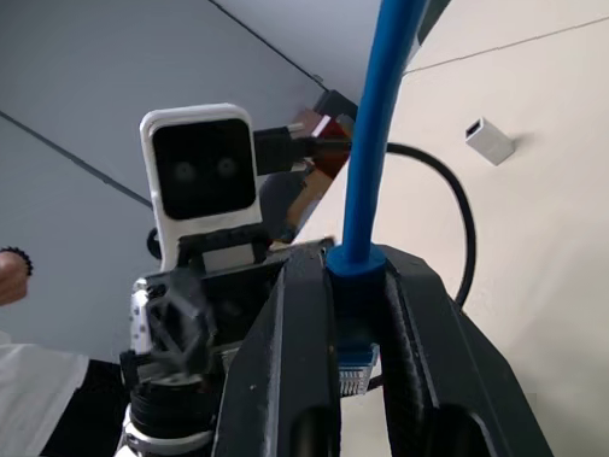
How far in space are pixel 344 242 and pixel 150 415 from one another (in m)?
0.22

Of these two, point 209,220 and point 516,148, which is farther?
point 516,148

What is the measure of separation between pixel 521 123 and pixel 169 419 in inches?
12.97

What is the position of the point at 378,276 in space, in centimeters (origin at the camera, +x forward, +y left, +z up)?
(8.4, -1.3, -0.8)

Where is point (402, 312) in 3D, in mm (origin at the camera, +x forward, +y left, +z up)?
(72, -15, -13)

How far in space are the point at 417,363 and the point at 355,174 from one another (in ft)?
0.10

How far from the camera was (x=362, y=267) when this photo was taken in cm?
8.4

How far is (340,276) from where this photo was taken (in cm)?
8.3

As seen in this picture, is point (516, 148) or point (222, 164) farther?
point (516, 148)

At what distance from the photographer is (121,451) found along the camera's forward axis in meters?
0.29

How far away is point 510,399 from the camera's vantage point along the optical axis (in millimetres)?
62

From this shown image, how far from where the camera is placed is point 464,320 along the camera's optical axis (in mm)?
71

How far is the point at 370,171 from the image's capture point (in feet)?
0.24

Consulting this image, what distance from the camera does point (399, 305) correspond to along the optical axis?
74 mm

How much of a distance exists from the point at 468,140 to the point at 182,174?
245mm

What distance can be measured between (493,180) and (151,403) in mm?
284

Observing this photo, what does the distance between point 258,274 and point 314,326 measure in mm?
114

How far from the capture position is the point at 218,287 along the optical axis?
0.17 m

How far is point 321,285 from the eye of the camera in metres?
0.07

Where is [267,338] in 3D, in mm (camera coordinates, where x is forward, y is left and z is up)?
(69, 5, -16)
